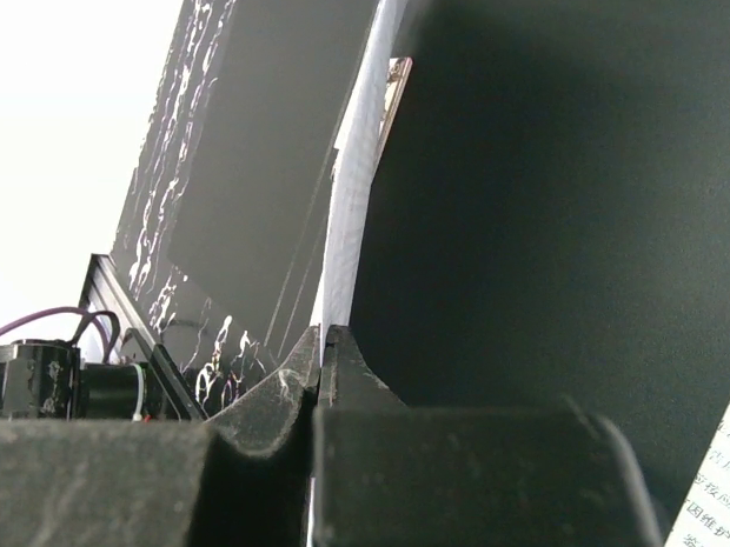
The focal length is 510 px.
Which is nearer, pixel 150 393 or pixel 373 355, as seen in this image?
pixel 373 355

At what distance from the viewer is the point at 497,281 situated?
225 mm

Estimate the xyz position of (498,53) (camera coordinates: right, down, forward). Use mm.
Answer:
(64, -106, 246)

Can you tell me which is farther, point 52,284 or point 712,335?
point 52,284

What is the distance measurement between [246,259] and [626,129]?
283 mm

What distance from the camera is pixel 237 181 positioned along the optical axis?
43.5 centimetres

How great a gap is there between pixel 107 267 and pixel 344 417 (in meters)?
0.762

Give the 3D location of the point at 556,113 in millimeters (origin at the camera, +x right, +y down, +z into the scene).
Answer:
(81, -68, 218)

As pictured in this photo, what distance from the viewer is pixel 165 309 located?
0.514 metres

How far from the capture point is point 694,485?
160 millimetres

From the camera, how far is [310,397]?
9.0 cm

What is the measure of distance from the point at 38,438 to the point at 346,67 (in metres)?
0.342

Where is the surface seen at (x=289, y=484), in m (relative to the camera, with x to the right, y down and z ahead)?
(-0.008, 0.023, 0.054)

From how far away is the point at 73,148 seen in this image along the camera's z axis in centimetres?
67.6

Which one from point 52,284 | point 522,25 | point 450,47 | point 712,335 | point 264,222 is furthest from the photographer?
point 52,284

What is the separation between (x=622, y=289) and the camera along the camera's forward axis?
0.186 meters

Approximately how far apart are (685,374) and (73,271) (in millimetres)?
776

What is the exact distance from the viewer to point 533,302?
0.211 meters

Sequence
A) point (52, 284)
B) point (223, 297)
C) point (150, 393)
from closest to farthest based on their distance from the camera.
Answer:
point (223, 297) → point (150, 393) → point (52, 284)

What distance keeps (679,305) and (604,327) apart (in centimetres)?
2.6

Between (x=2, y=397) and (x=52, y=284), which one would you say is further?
(x=52, y=284)

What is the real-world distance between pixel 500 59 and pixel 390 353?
6.08 inches

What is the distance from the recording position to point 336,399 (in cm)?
8.8
